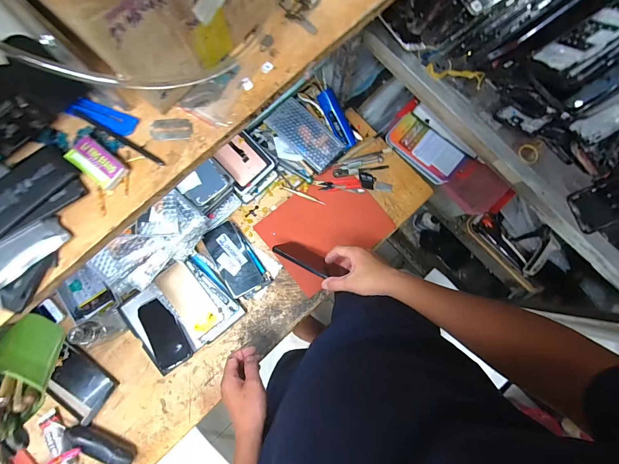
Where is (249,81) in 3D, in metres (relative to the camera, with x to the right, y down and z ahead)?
(-0.062, -0.156, 0.326)

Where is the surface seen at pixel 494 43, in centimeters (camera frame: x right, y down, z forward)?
(26.5, -27.1, 45.1)

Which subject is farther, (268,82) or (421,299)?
(421,299)

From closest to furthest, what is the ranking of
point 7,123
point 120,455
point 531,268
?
point 7,123 < point 120,455 < point 531,268

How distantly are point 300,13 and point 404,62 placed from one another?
25.1 centimetres

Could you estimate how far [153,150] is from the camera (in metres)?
0.317

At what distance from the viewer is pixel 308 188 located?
0.709 meters

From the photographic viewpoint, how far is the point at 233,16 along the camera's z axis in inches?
11.47

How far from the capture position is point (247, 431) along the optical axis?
0.462m

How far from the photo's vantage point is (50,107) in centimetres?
29.6

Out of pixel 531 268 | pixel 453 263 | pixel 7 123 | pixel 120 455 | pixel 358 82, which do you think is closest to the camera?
pixel 7 123

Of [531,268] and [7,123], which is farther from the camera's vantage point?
[531,268]

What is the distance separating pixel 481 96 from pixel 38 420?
1020 mm

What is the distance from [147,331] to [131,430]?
199 millimetres

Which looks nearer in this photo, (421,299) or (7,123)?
(7,123)

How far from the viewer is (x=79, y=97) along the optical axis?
31.2 cm

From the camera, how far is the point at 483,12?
43.1cm

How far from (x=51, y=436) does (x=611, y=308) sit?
1231mm

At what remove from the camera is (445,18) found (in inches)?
18.45

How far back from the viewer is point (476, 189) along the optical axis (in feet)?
2.465

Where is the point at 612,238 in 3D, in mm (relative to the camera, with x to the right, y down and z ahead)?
(468, 10, 485)

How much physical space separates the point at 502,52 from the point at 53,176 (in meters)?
0.585

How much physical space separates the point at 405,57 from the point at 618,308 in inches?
29.09
